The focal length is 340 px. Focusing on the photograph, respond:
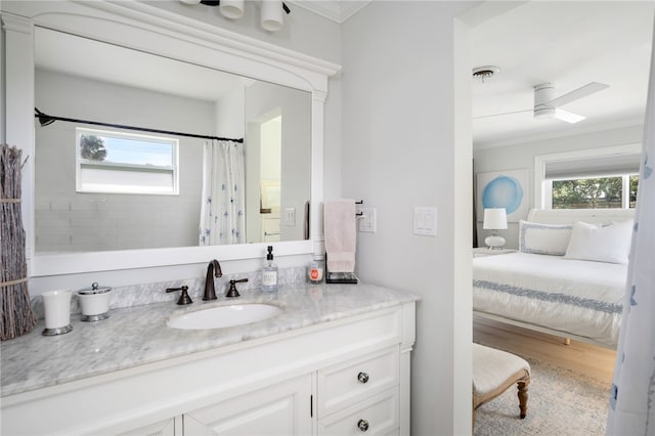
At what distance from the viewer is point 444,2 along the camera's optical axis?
1.40 meters

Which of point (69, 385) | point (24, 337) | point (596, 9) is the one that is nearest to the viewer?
point (69, 385)

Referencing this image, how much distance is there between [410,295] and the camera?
1496 mm

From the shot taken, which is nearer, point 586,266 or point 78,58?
point 78,58

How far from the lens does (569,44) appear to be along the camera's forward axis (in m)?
2.30

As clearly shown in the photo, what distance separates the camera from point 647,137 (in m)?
0.73

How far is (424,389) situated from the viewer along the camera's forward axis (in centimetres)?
150

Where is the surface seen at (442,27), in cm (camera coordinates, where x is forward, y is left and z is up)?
(140, -48, 79)

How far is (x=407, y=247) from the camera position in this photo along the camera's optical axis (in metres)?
1.56

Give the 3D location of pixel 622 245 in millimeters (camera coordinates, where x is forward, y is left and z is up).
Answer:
(3352, -2932, -269)

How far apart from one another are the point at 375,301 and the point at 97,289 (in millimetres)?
1034

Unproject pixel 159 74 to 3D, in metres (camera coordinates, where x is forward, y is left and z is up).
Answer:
(1.43, 0.71, 0.61)

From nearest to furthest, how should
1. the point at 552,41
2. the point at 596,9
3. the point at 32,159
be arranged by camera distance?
1. the point at 32,159
2. the point at 596,9
3. the point at 552,41

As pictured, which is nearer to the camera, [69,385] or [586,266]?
[69,385]

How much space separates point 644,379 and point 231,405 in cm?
104

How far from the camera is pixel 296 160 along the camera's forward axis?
6.01ft

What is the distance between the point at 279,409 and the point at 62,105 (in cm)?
133

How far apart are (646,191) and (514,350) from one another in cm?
267

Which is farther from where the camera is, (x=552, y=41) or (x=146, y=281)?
(x=552, y=41)

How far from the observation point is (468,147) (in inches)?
54.7

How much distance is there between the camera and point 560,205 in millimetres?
4902

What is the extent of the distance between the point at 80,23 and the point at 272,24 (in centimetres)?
76

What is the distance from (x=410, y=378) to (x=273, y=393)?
729mm
